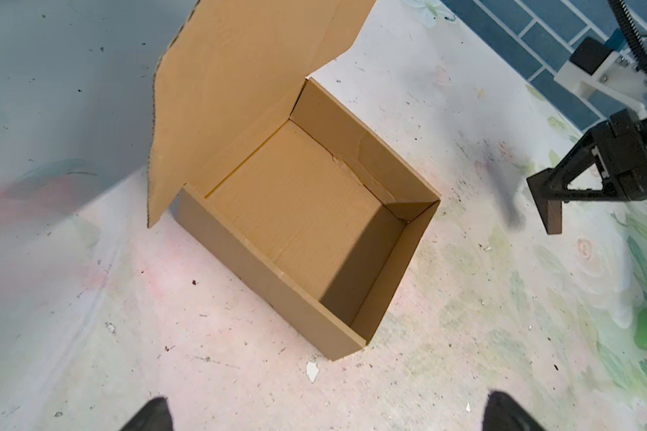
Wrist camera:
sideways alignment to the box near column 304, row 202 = 0.8in to the left.
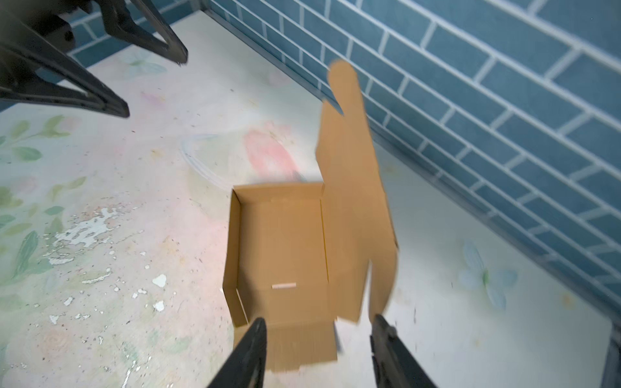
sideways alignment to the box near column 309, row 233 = 0.4in to the left.
